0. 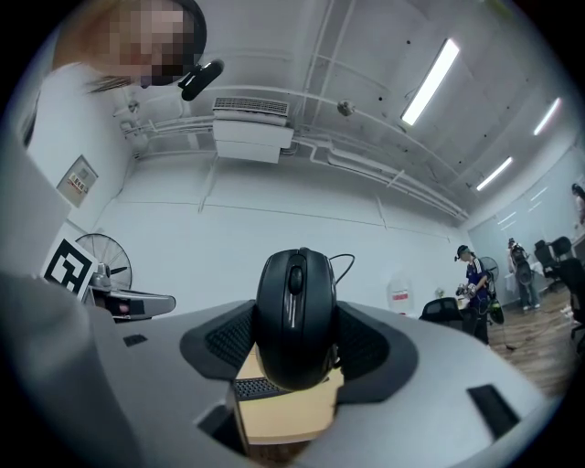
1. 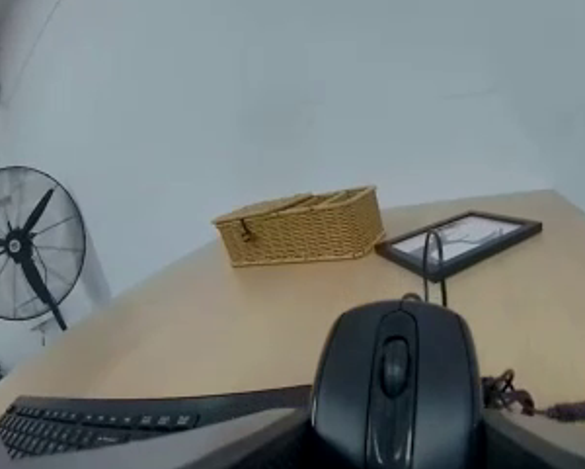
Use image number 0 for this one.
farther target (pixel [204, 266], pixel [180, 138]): pixel [180, 138]
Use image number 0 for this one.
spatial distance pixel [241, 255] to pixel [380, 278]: 1.63 metres
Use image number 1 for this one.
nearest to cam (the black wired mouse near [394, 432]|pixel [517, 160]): the black wired mouse near [394, 432]
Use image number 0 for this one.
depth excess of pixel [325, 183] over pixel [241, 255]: 0.74 metres
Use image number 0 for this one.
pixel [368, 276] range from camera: 1.49 metres
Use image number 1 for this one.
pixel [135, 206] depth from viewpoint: 1.26 metres
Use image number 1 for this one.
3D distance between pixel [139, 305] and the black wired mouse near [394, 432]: 0.63 metres
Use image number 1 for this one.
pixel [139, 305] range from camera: 0.60 metres
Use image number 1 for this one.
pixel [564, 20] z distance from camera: 0.36 metres
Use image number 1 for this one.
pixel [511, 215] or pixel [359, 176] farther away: pixel [359, 176]
